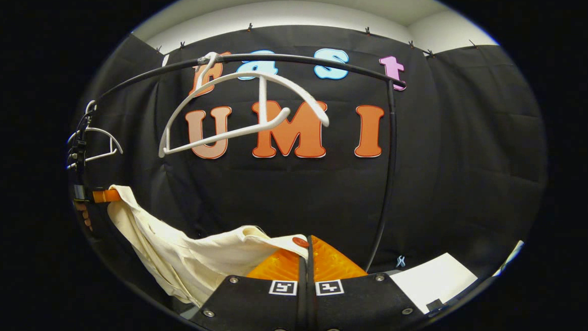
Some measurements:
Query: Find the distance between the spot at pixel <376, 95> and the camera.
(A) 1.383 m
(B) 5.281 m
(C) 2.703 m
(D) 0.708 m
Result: D
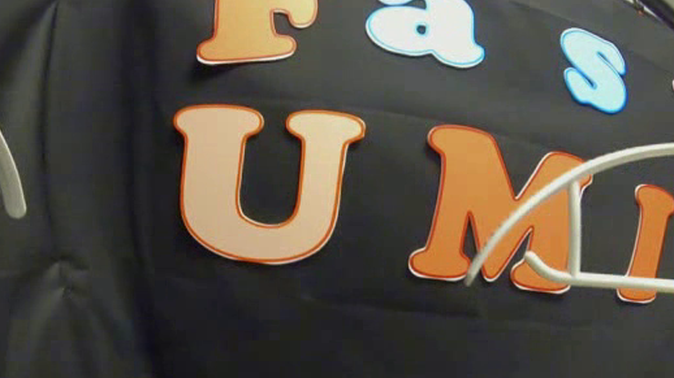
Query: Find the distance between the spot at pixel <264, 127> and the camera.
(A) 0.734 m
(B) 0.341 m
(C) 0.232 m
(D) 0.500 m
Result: A
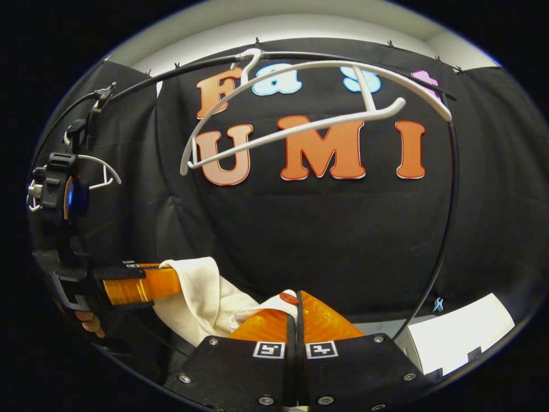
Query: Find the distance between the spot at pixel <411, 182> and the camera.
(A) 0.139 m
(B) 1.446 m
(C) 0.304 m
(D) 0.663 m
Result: D
